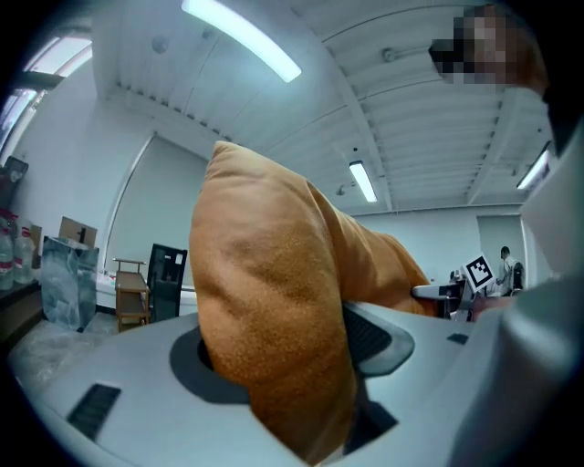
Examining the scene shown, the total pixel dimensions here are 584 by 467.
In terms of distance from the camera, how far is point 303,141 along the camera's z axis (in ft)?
6.204

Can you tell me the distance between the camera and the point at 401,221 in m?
2.893

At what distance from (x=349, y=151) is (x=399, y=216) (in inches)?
89.87

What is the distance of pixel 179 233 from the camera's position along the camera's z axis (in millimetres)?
1740

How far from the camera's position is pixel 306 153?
2.136 meters

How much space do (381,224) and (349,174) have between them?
1719 mm

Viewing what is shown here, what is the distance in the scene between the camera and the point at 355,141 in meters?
1.669

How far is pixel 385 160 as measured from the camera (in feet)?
6.037

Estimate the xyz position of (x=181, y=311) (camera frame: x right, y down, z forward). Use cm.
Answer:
(-157.0, 109.8, 149.2)

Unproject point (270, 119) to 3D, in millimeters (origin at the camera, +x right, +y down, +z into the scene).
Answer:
(-289, -1590, 1551)

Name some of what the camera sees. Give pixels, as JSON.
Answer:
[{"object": "pillow", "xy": [274, 310]}]

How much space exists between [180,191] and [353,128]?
2.665 meters

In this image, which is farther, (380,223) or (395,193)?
(380,223)

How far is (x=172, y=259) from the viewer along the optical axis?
1210 millimetres

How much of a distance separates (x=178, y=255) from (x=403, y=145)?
325.7 cm

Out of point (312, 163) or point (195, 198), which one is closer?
point (195, 198)

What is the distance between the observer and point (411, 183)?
2.137 m

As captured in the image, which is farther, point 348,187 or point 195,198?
point 348,187
